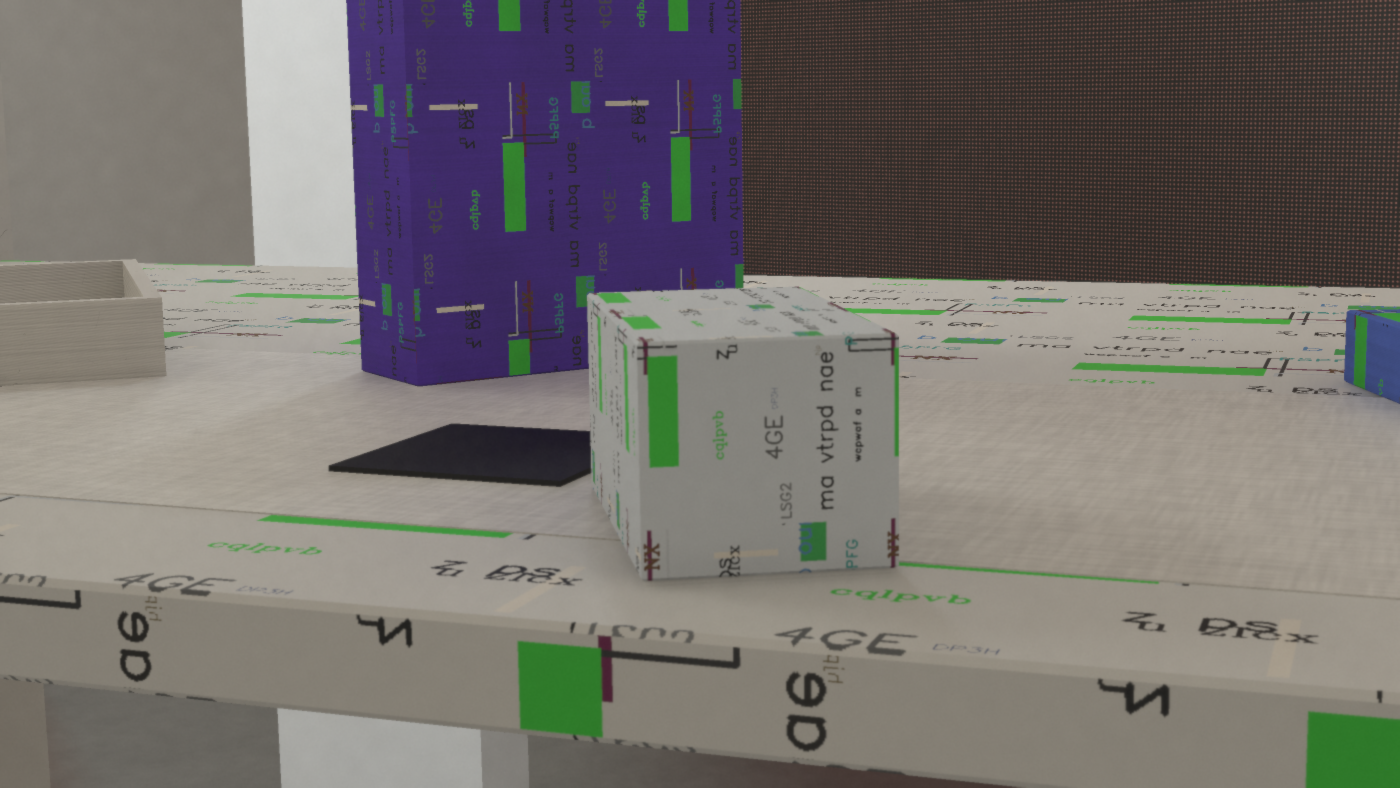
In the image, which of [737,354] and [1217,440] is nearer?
[737,354]

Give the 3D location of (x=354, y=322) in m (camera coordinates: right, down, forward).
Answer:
(-0.190, -0.039, 1.086)

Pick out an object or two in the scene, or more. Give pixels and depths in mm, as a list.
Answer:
- tile (482, 455): 679 mm

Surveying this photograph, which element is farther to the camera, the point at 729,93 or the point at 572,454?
the point at 729,93

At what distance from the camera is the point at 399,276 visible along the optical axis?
852 millimetres

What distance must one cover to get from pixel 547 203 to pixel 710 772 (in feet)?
6.733

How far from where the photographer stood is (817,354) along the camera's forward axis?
510 mm

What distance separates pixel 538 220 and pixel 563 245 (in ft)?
0.056

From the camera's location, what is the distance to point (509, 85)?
0.854 meters

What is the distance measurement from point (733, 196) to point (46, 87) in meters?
2.856

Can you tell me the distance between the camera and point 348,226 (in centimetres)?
237.3

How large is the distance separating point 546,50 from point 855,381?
0.393 meters

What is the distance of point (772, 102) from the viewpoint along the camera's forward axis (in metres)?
4.837

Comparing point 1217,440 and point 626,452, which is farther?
point 1217,440

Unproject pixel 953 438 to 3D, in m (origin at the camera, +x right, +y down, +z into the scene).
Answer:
(0.091, 0.016, 0.709)

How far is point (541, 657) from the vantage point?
0.479 meters

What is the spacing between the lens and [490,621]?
48.3 centimetres

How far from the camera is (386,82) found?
2.767ft
